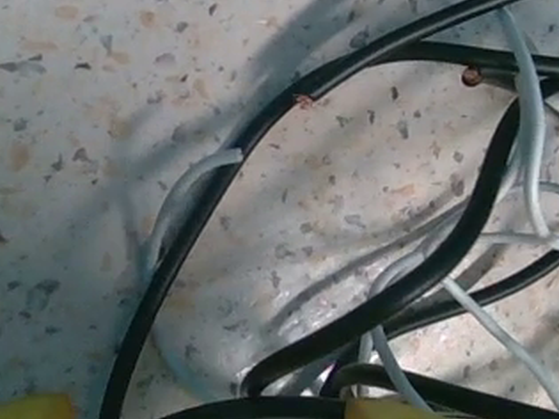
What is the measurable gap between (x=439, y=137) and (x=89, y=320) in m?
0.07

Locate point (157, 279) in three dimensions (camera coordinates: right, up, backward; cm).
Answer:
(-2.0, -1.1, -11.0)

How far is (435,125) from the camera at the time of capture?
5.28 inches

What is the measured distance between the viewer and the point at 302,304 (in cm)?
12.5

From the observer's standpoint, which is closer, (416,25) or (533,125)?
(533,125)

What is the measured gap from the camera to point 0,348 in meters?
0.10

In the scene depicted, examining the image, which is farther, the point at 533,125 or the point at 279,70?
the point at 279,70

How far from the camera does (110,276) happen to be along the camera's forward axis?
11.0 centimetres

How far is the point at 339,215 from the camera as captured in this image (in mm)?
127

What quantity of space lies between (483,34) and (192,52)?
59 millimetres

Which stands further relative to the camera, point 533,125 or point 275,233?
point 275,233

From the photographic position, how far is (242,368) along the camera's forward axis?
121 mm

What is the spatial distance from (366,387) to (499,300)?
0.123 feet

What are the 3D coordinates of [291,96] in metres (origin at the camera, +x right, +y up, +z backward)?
(0.002, 0.019, -0.118)

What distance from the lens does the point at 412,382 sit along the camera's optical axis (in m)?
0.11

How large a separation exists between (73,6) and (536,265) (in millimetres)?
99

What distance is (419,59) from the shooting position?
0.420 ft

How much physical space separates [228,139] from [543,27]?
72 millimetres

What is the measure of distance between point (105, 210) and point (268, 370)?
0.04m

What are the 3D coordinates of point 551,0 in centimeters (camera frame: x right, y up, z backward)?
(5.4, 4.2, -14.4)

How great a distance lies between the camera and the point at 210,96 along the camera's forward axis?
0.12 meters
